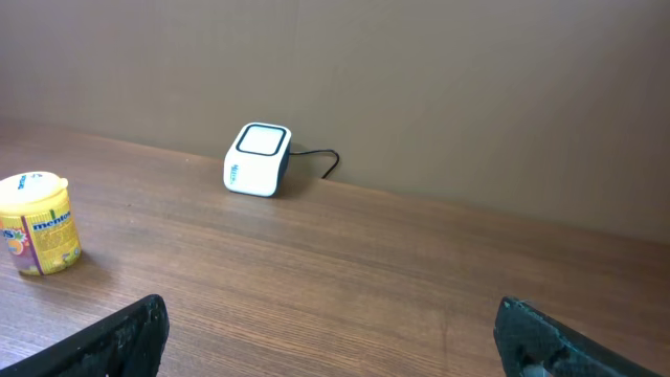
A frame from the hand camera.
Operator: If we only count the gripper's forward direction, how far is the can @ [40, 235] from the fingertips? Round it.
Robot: Something like 0.20 m.
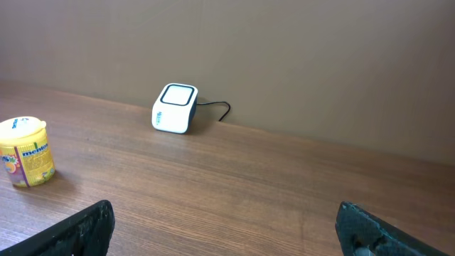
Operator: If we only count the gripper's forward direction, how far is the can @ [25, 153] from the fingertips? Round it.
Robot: Something like 0.20 m.
